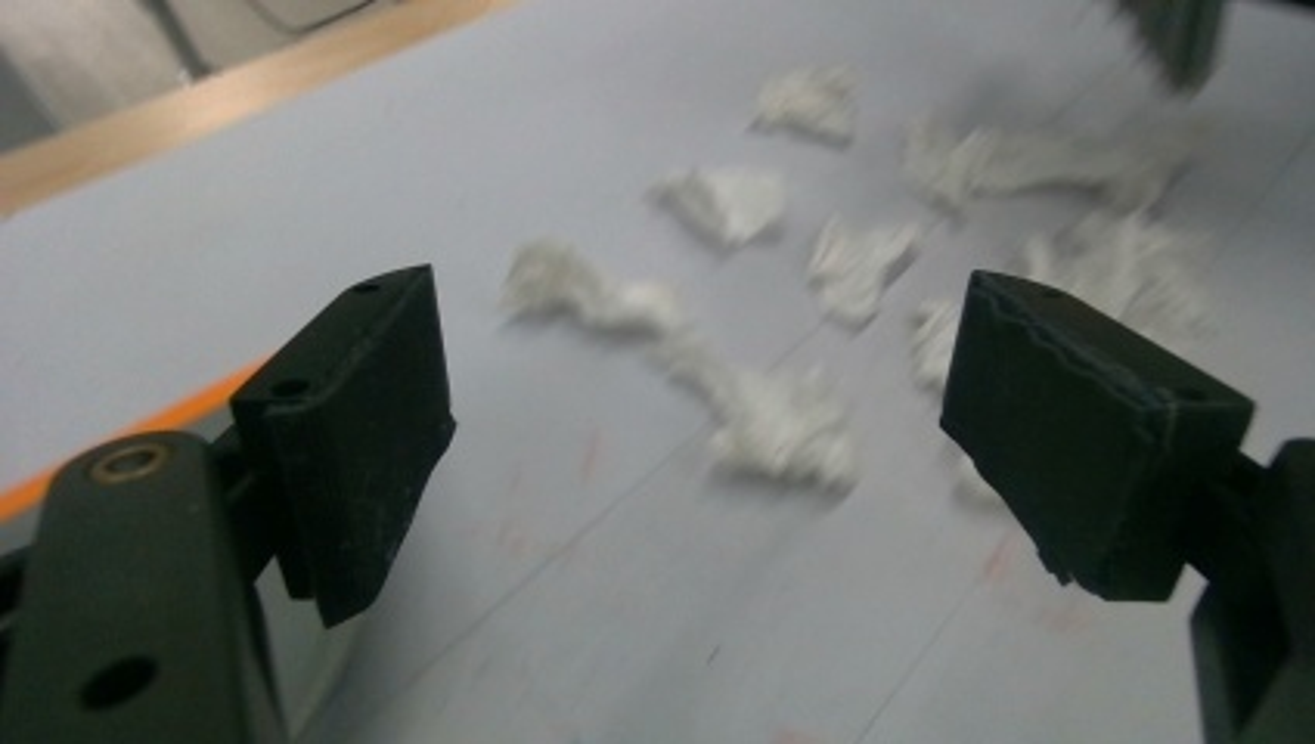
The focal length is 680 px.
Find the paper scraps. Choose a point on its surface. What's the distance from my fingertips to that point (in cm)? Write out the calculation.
Where the fingertips would meet: pixel (687, 343), depth ≈ 10.8 cm
Paper scraps: pixel (730, 199), depth ≈ 29.4 cm
Forward = object depth - fingertip depth = 29.4 - 10.8 = 18.6 cm
Right of the fingertips ≈ 2.7 cm
Down from the fingertips ≈ -7.1 cm
Total distance = sqrt(forward^2 + right^2 + down^2) = sqrt(18.6^2 + 2.7^2 + (-7.1)^2) = 20.1 cm
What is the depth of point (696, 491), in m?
0.214
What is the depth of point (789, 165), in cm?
31.3
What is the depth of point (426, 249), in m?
0.284
